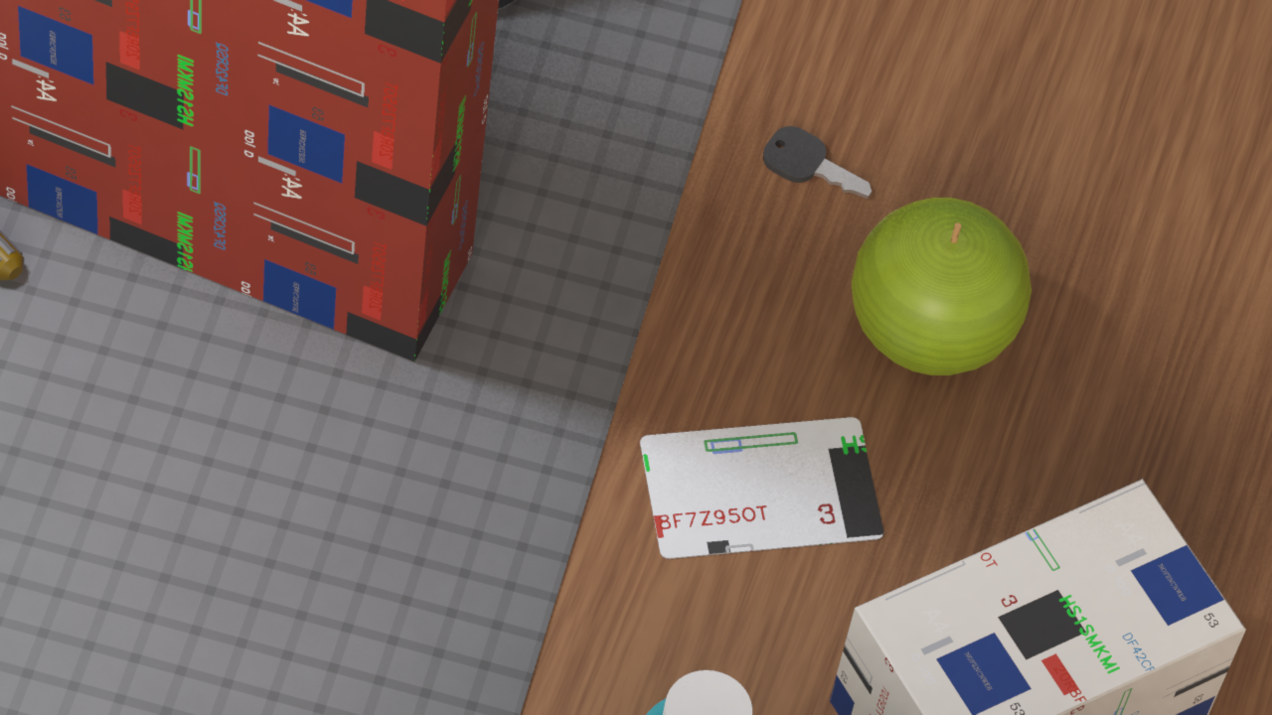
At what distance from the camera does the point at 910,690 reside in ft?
4.894

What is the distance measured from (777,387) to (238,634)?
23.4 centimetres

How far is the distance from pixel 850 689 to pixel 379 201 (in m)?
0.247

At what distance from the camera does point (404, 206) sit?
1.546m

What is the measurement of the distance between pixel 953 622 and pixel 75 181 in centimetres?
38.2

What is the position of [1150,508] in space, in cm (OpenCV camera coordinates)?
(18.6, 5.5, 154.1)

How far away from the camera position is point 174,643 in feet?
5.102

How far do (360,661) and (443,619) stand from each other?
1.41 inches

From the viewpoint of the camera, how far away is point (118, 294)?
1.634 metres

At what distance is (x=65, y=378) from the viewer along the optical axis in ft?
5.288

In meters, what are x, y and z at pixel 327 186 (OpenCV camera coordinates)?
(-0.113, -0.063, 1.556)

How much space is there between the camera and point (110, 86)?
1.560 meters

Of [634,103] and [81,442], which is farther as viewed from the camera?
[634,103]

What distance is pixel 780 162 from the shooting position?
1.693 m

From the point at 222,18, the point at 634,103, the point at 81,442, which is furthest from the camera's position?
the point at 634,103

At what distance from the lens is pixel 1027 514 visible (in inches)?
63.75

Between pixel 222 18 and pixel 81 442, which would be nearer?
pixel 222 18
